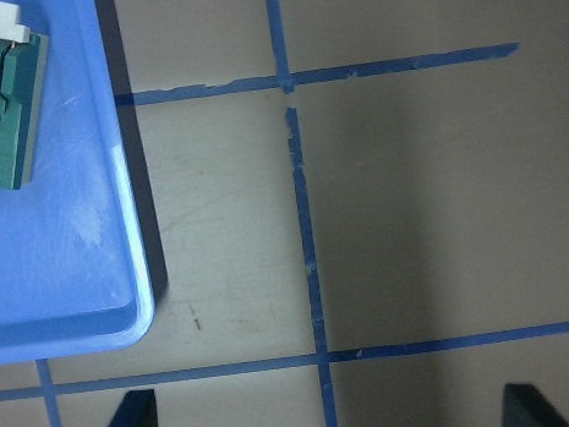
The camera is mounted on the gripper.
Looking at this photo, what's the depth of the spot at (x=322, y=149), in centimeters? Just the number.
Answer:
45.8
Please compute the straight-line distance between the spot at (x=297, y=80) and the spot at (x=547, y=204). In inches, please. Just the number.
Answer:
9.1
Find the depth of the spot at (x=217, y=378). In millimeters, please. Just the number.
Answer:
499
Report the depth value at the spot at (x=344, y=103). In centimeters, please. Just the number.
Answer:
45.0
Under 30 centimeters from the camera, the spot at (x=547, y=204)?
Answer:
no
